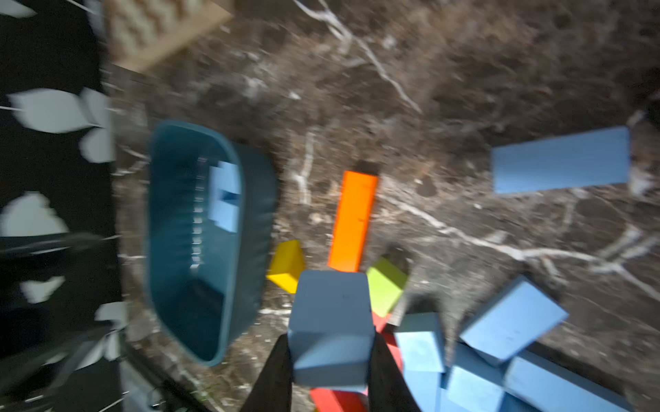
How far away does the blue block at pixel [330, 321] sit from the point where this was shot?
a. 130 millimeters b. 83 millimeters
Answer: b. 83 millimeters
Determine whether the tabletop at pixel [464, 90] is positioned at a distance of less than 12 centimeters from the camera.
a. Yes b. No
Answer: b. No
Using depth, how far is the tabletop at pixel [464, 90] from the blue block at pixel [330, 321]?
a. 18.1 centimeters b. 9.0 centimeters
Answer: a. 18.1 centimeters
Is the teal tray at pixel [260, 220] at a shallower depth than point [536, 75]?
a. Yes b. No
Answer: b. No
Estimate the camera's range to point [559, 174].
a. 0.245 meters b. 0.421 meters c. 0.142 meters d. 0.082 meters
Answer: c. 0.142 meters
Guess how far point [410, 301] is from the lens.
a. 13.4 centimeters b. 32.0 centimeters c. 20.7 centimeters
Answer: c. 20.7 centimeters
